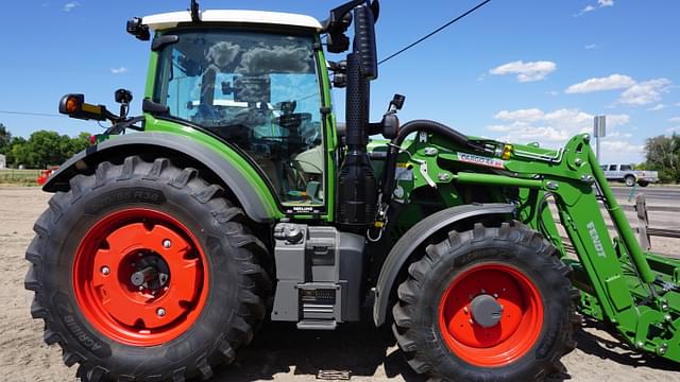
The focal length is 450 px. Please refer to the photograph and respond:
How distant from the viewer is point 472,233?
313 cm

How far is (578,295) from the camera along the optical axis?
10.3 ft

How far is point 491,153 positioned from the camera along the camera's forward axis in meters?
3.71

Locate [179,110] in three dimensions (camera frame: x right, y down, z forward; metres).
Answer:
(-1.28, -0.64, 3.54)

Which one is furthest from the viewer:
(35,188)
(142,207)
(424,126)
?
(35,188)

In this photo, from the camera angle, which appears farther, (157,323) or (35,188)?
(35,188)

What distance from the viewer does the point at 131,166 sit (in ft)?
10.0

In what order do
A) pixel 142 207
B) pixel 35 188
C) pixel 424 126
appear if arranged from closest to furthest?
pixel 142 207
pixel 424 126
pixel 35 188

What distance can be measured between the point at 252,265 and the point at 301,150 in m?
1.04

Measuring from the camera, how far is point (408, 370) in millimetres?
3457

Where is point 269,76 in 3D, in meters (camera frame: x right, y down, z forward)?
(-0.55, -0.90, 3.50)

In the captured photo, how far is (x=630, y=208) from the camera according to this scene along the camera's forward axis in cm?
1401

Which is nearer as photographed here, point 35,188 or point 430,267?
point 430,267

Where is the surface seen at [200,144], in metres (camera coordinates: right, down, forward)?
(-1.02, -0.34, 3.26)

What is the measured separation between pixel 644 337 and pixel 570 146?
1.56 meters

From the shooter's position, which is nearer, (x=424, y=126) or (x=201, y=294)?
(x=201, y=294)

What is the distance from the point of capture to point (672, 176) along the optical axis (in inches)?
1736

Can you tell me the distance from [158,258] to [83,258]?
0.50 metres

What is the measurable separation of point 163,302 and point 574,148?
132 inches

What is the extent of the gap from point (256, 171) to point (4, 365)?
2427 mm

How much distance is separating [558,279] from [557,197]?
79 cm

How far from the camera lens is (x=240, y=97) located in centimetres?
351

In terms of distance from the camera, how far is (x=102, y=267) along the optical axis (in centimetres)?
313
